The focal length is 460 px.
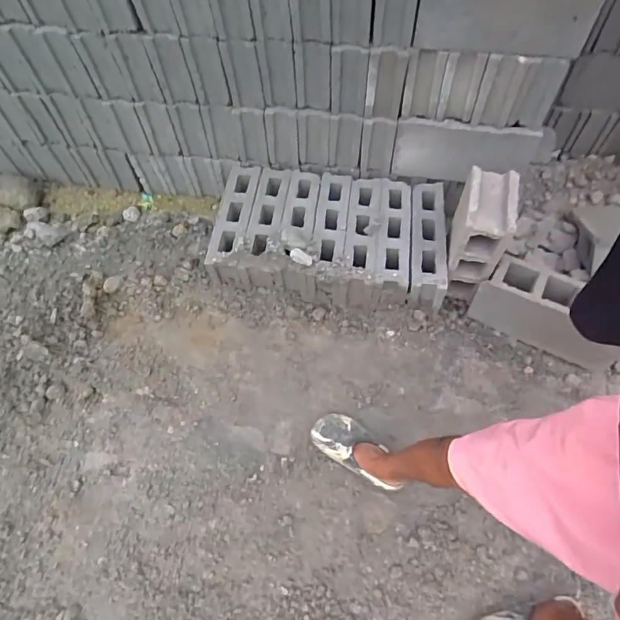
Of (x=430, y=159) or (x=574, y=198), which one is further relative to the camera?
(x=574, y=198)

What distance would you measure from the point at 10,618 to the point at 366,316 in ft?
3.74

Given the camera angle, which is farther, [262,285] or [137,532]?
[262,285]

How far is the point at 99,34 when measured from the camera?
3.984ft

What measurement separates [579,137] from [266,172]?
1.25 meters

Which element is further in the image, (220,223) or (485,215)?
(220,223)

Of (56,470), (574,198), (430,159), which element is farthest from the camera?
(574,198)

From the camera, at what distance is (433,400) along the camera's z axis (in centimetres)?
132.8

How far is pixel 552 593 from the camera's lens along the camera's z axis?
1077 mm

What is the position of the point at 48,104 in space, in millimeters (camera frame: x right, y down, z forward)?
(-820, -646, 1449)

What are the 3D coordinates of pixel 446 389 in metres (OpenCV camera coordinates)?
(0.401, 0.231, 1.345)

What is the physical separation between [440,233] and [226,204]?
674 mm

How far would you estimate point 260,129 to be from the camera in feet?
4.65

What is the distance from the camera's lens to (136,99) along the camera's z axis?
54.35 inches

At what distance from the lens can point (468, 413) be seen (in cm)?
130.9

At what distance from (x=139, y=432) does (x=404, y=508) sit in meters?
0.74

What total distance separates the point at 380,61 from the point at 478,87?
0.908ft

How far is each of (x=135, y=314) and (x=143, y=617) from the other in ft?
2.66

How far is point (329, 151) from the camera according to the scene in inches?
57.75

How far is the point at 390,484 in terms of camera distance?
1.16m

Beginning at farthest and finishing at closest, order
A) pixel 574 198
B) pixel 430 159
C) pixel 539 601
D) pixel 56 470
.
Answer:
pixel 574 198 > pixel 430 159 > pixel 56 470 > pixel 539 601

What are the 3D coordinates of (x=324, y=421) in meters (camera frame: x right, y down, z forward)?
(0.040, 0.298, 1.257)

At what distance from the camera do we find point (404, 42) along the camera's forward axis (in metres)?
1.19
